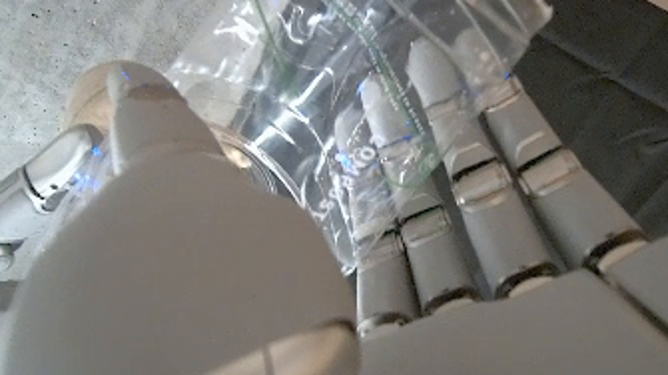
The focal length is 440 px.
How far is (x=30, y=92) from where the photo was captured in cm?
93.4

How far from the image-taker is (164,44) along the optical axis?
0.992 metres

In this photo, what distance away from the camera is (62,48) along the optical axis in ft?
2.983

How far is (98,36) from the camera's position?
3.039 ft

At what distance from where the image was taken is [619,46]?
0.476 m

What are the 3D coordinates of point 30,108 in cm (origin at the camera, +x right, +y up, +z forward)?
(-59.7, 14.3, 95.1)

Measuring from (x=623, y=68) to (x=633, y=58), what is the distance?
1.3 centimetres

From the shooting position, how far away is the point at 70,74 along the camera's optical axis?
0.945 m

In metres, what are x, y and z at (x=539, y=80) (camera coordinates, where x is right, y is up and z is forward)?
(0.260, 0.123, 0.537)

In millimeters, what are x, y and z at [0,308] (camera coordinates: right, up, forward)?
(-154, -52, 222)

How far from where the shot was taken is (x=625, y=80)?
1.523 ft

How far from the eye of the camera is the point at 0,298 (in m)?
0.224

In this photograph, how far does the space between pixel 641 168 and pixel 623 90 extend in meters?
0.085

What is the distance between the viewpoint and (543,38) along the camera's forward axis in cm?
54.5
